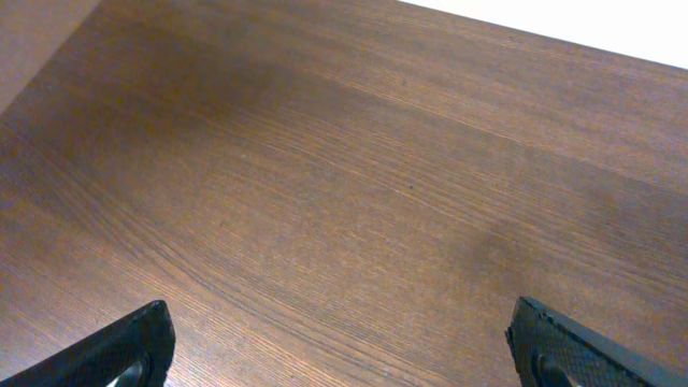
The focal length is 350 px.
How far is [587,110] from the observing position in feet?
1.207

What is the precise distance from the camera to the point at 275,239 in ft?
1.163

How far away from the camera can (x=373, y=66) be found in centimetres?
42.2

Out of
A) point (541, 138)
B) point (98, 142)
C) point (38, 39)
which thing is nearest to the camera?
point (541, 138)

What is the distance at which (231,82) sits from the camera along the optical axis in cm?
43.9

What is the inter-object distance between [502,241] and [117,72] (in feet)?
1.711

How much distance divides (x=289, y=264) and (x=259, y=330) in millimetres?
65

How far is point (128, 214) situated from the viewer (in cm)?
38.5

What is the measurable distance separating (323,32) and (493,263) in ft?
1.137

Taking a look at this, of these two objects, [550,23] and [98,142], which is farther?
[98,142]

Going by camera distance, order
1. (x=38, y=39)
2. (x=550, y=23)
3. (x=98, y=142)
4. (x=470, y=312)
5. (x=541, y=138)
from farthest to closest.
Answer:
(x=38, y=39)
(x=98, y=142)
(x=550, y=23)
(x=541, y=138)
(x=470, y=312)

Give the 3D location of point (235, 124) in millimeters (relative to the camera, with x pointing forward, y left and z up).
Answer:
(413, 129, 83)

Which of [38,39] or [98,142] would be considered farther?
[38,39]

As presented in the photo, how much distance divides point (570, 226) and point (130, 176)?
1.543 ft

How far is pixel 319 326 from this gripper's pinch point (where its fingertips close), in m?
0.240

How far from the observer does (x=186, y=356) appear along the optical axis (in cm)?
32.2

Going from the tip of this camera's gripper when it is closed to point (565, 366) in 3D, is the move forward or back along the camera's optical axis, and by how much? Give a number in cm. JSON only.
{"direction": "back", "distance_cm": 2.3}

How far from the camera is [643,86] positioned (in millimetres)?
370

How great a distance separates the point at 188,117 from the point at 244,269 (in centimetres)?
20.7

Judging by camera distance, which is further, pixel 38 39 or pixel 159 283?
pixel 38 39

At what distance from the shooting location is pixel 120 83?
0.461 metres

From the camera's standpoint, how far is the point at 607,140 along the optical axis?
0.353 m

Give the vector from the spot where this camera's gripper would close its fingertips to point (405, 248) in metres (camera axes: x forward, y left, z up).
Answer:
(0.240, -0.059, -0.019)

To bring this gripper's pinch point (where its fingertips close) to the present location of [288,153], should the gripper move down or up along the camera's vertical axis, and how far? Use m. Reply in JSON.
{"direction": "up", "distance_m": 0.080}

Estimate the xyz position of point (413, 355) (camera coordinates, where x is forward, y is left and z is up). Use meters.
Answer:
(0.301, -0.059, -0.139)

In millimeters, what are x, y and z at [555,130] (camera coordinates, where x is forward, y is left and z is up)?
(363, -221, 67)

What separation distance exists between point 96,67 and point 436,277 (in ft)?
1.711
